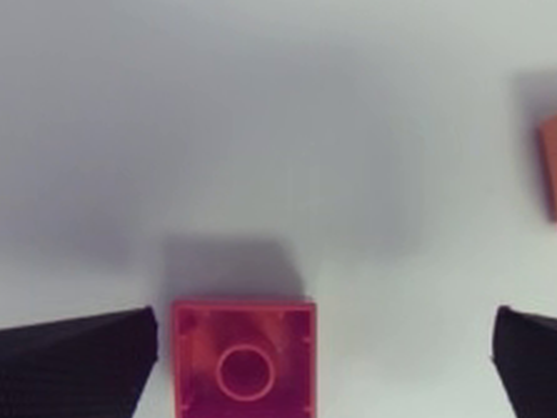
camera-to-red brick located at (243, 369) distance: 13 cm.
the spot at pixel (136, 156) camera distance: 15 cm.
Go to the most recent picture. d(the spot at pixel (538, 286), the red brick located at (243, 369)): 8 cm.
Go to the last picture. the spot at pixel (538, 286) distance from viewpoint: 14 cm.
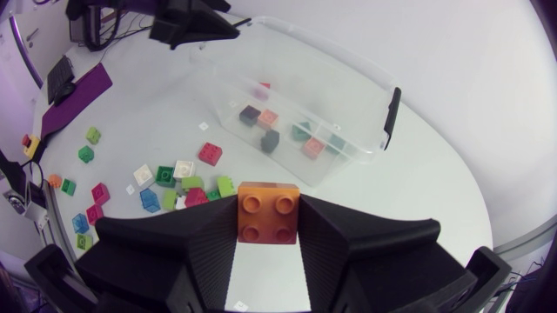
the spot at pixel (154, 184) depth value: 31 cm.
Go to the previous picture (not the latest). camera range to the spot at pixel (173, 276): 14 cm.
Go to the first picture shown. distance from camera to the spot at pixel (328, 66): 15 cm.
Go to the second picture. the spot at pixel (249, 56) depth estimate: 36 cm.
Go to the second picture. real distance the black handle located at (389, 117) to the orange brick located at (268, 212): 19 cm.
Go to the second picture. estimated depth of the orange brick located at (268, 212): 9 cm.
